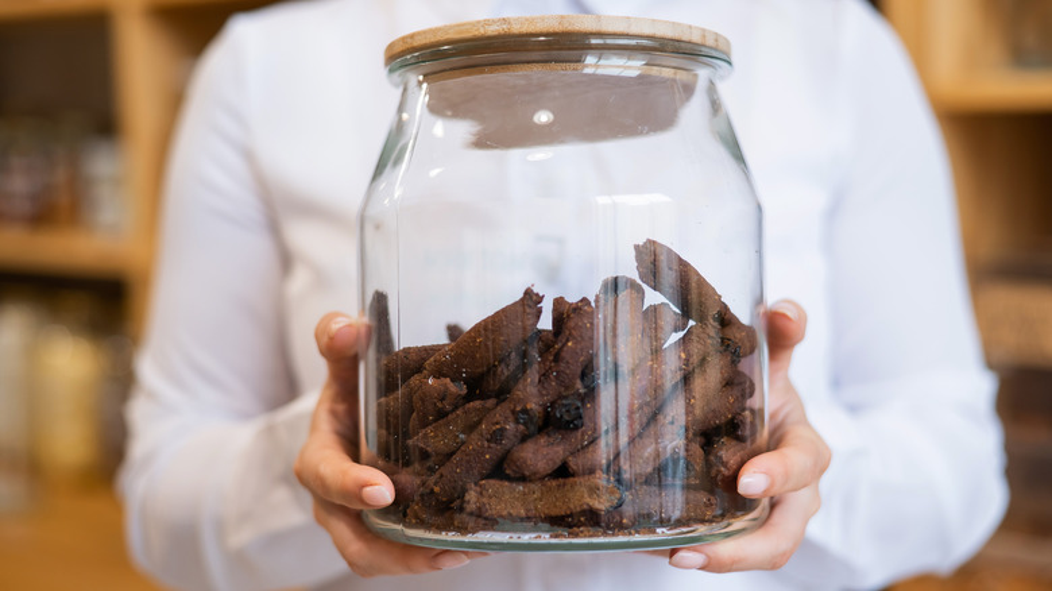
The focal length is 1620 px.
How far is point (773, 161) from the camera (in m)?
1.029
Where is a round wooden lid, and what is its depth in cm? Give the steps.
Position in the image: (559, 34)
Endpoints: (389, 45), (723, 37)
Size in pixels = √((723 - 389)² + (45 - 37)²) = 334 px
True size ≈ 14.7 cm
Depth = focal length × true size / size in pixels = 1620 × 14.7 / 334 = 71.3 cm
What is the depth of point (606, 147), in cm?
76.1
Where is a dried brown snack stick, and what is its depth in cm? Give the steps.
Position in the image: (518, 409)
Endpoints: (410, 509), (594, 320)
Size in pixels = √((594 - 410)² + (509 - 320)²) = 264 px
True size ≈ 11.4 cm
Depth = focal length × true size / size in pixels = 1620 × 11.4 / 264 = 70.0 cm
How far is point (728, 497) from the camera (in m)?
0.731
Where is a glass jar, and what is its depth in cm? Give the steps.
Position in the image: (561, 290)
Endpoints: (557, 19), (565, 549)
Size in pixels = √((565 - 557)² + (549 - 19)²) = 530 px
True size ≈ 24.1 cm
Depth = focal length × true size / size in pixels = 1620 × 24.1 / 530 = 73.7 cm
